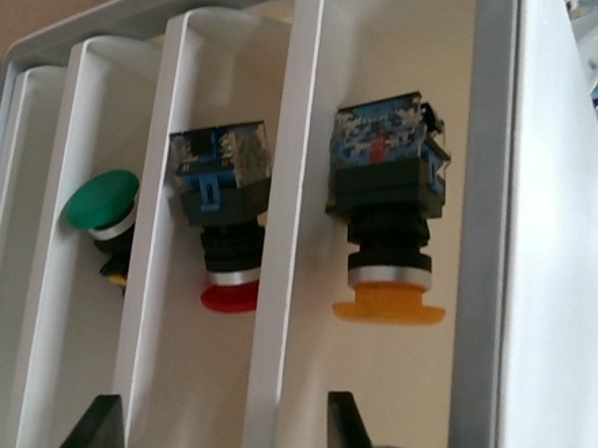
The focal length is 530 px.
Operator: More than 10 centimetres between the camera and the red-capped button at pixel <229, 227>?
Robot: Yes
Operator: How far would I have to move to get from the red-capped button at pixel <229, 227> to pixel <256, 234> in a straight line? Use centimetres.
Robot: 1 centimetre
Operator: What distance separates pixel <473, 113> from pixel <517, 441>? Use centimetres.
Robot: 8 centimetres
Operator: What distance is pixel <358, 151> from the camera at? Use centimetres.
Robot: 19 centimetres
Operator: Looking at this photo, would you say pixel <583, 217> is nearer to the camera than pixel <473, 113>?
Robot: No
